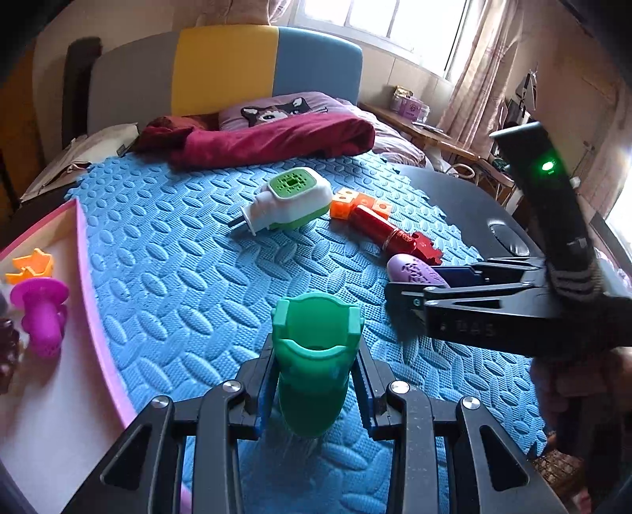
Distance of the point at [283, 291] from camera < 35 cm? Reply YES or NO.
YES
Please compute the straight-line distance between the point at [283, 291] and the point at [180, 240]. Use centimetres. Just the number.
10.3
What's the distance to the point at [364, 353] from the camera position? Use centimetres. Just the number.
9.8
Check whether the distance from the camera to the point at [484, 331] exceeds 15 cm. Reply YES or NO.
NO
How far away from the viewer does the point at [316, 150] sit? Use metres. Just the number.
0.334
